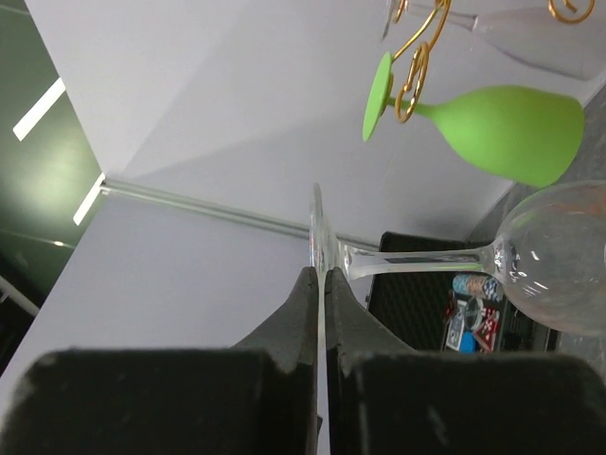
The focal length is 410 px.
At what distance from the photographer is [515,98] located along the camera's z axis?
32.0 centimetres

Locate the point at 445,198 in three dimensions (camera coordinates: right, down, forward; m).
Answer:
(0.321, -0.065, 0.903)

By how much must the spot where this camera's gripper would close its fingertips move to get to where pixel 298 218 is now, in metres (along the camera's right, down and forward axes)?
(-0.017, -0.041, 0.932)

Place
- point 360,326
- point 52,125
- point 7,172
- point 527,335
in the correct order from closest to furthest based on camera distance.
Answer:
point 360,326, point 527,335, point 52,125, point 7,172

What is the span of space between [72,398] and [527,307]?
0.580ft

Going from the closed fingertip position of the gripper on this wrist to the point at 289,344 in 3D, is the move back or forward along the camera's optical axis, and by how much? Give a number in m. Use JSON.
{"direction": "back", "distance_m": 0.069}

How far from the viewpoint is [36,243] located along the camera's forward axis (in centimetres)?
190.8

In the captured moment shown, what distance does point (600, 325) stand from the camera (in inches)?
6.11

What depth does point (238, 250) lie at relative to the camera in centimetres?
107.2

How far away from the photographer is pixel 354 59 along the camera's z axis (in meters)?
0.667

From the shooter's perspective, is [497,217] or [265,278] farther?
[265,278]

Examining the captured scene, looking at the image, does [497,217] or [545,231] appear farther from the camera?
[497,217]

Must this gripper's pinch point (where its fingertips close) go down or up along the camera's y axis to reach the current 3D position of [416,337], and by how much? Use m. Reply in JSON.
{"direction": "down", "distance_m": 0.221}

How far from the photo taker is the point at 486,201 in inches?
34.56

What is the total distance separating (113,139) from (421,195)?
0.722 meters

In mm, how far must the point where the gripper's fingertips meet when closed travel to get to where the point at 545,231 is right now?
91

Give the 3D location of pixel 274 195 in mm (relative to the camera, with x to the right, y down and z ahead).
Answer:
(-70, -79, 1024)

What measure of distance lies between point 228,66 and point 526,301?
0.688m

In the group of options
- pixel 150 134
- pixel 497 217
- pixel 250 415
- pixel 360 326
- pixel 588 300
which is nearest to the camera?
pixel 250 415

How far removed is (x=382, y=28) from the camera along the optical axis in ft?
2.016

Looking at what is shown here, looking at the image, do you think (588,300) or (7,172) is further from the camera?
(7,172)

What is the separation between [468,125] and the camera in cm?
33.2

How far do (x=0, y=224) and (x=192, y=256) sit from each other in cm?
132.3

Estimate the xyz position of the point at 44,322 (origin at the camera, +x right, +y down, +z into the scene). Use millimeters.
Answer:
(-566, 210, 929)

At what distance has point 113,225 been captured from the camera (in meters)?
1.065

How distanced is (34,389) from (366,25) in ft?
2.209

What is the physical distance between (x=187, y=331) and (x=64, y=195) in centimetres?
93.7
